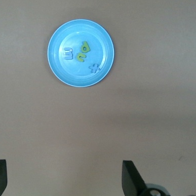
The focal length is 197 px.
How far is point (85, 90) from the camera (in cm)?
63.0
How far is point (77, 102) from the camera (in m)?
0.638
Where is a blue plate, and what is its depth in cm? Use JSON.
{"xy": [57, 70], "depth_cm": 60.6}
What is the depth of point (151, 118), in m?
0.640
